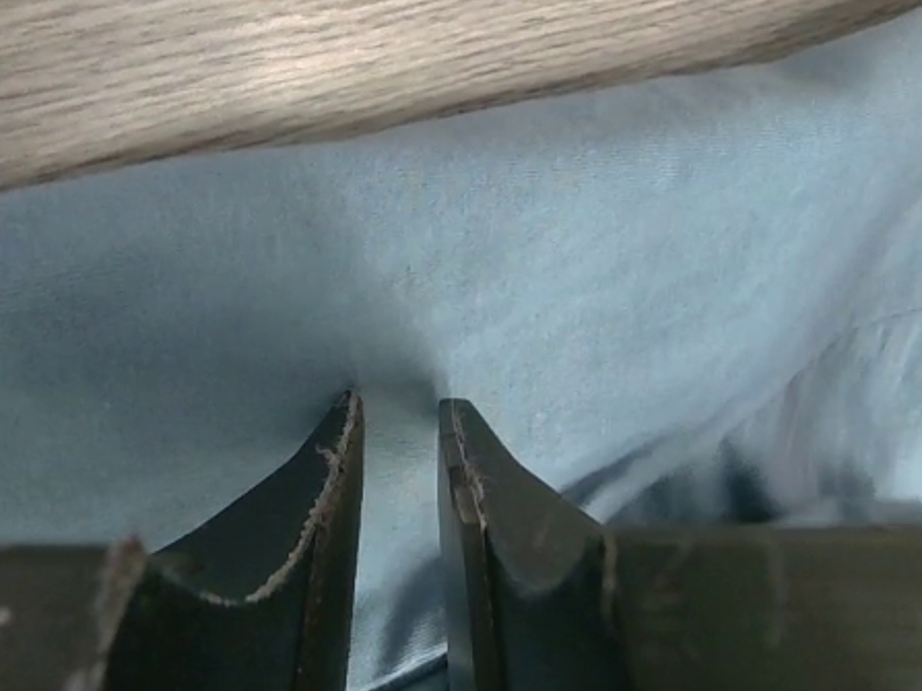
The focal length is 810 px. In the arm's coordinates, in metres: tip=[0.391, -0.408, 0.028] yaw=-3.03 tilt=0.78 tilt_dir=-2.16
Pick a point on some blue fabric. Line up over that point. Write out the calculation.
Blue fabric: at (716, 293)
Going straight down, the gripper lands at: (392, 399)
Offset right in the image ≈ 0.083 m
Offset up in the image ≈ 0.010 m
Image right, in the arm's axes = (cos(yaw), sin(yaw)) = (cos(-3.03), sin(-3.03)) = (-0.994, -0.111)
Image up, in the arm's axes = (-sin(yaw), cos(yaw)) = (0.111, -0.994)
Move = offset right × image right + offset up × image up = 0.083 × (-0.994, -0.111) + 0.010 × (0.111, -0.994) = (-0.081, -0.019) m
Goal = tip + move = (0.391, -0.408) + (-0.081, -0.019) = (0.310, -0.427) m
Length of the move = √((-0.081)² + (-0.019)²) = 0.083 m
Already lined up (within 0.02 m)? 0.083 ≥ 0.02, so no
